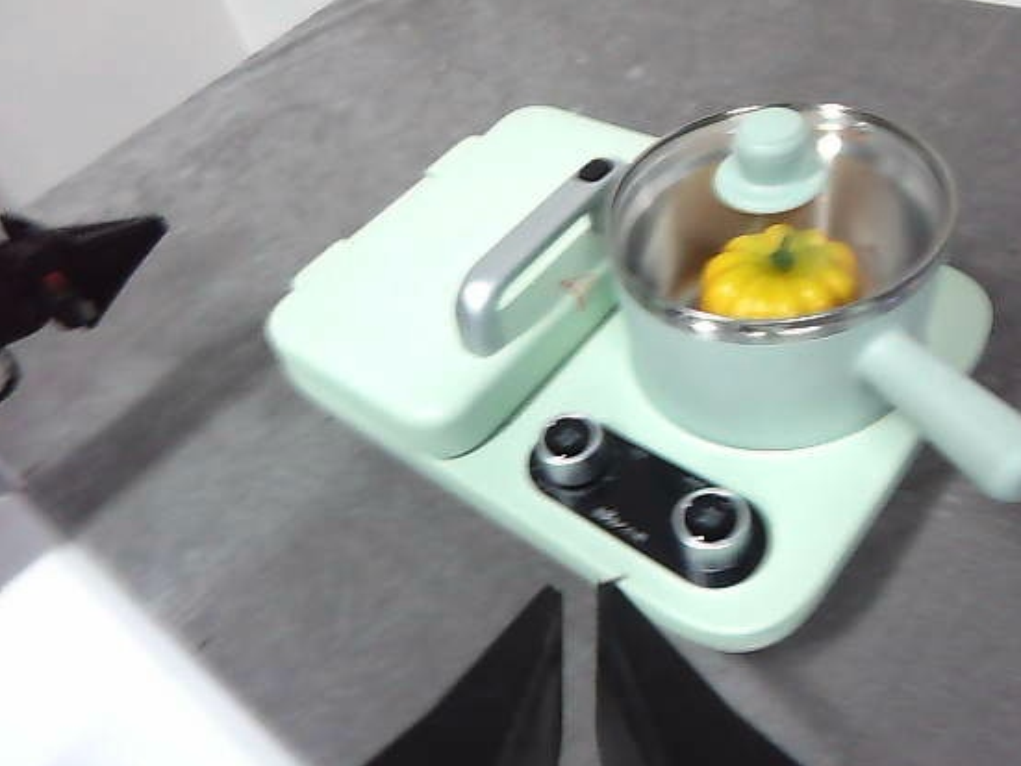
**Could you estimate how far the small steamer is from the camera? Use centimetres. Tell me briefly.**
Around 36.6 centimeters.

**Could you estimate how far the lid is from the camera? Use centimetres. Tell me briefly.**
Around 37.3 centimeters.

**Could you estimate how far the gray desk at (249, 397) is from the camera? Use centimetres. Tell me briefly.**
Around 58.2 centimeters.

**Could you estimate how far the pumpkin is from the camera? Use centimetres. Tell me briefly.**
Around 41.3 centimeters.

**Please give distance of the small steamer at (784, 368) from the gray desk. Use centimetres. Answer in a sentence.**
I'd say 38.5 centimeters.

